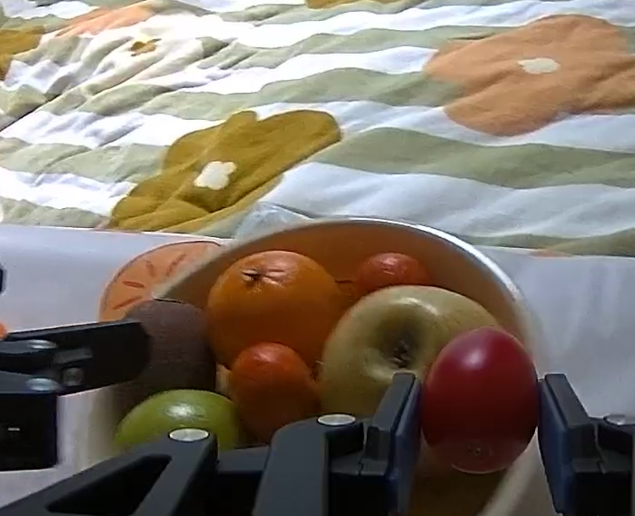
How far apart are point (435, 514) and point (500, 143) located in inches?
21.35

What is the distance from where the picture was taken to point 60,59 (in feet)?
4.015

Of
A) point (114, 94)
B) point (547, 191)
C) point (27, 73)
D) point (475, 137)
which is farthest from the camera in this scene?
point (27, 73)

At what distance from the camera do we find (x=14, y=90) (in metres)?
1.199

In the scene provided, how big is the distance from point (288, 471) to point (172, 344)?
0.685 feet

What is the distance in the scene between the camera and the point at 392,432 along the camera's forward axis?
0.111m

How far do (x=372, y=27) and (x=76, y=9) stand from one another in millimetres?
806

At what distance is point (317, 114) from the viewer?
83.0 centimetres

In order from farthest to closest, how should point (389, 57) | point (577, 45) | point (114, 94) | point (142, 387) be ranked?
1. point (114, 94)
2. point (389, 57)
3. point (577, 45)
4. point (142, 387)

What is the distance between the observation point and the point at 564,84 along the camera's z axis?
0.736m

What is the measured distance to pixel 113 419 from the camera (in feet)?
0.957

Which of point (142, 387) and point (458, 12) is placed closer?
point (142, 387)

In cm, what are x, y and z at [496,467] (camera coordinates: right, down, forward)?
(3.6, 4.4, 13.4)

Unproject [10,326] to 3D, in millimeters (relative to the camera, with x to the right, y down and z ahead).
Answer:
(-204, 45, 411)

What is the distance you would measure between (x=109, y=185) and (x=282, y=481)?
881 mm

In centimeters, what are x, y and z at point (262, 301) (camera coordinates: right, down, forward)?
(-2.3, 1.8, 28.0)

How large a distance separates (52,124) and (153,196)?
0.400 m

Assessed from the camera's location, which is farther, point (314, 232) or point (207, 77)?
point (207, 77)

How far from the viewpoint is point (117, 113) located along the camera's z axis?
1.051 meters

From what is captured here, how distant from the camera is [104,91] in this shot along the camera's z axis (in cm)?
110.5

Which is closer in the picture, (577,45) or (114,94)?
(577,45)

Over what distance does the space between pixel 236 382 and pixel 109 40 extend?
3.663ft

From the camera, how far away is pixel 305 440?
99 millimetres
